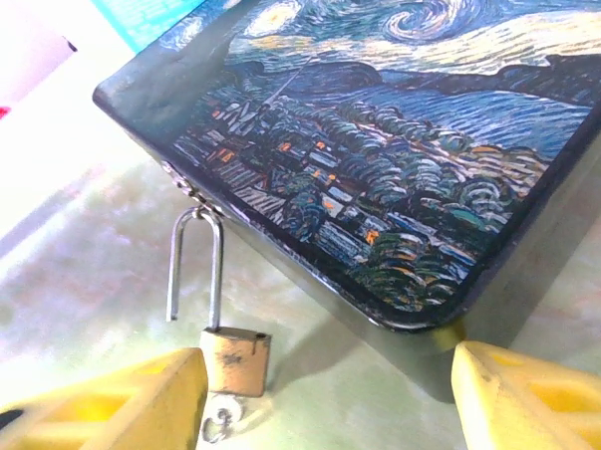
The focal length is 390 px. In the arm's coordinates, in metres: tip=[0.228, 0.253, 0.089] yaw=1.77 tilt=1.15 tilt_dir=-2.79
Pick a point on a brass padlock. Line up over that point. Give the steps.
Brass padlock: at (235, 352)
Spot straight below the gripper: (397, 425)
Error right in the picture ≈ -0.063 m
Error up in the picture ≈ 0.029 m
Picture right, in the arm's axes = (cos(yaw), sin(yaw)) = (cos(1.77), sin(1.77)) = (-0.198, 0.980)
Picture up, in the arm's axes = (-sin(yaw), cos(yaw)) = (-0.980, -0.198)
Move = error right × picture right + error up × picture up = -0.063 × (-0.198, 0.980) + 0.029 × (-0.980, -0.198) = (-0.016, -0.067) m
Goal = tip + move = (0.228, 0.253) + (-0.016, -0.067) = (0.212, 0.186) m
Length of the move = √((-0.016)² + (-0.067)²) = 0.069 m
Lined up to begin with (within 0.02 m)? 0.069 ≥ 0.02, so no
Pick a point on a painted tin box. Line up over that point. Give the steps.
Painted tin box: at (397, 131)
Spot straight below the gripper: (397, 425)
Error right in the picture ≈ 0.027 m
Error up in the picture ≈ 0.064 m
Picture right, in the arm's axes = (cos(yaw), sin(yaw)) = (cos(1.77), sin(1.77)) = (-0.198, 0.980)
Picture up, in the arm's axes = (-sin(yaw), cos(yaw)) = (-0.980, -0.198)
Move = error right × picture right + error up × picture up = 0.027 × (-0.198, 0.980) + 0.064 × (-0.980, -0.198) = (-0.068, 0.014) m
Goal = tip + move = (0.228, 0.253) + (-0.068, 0.014) = (0.160, 0.267) m
Length of the move = √((-0.068)² + 0.014²) = 0.069 m
Lined up to begin with (within 0.02 m)? 0.069 ≥ 0.02, so no
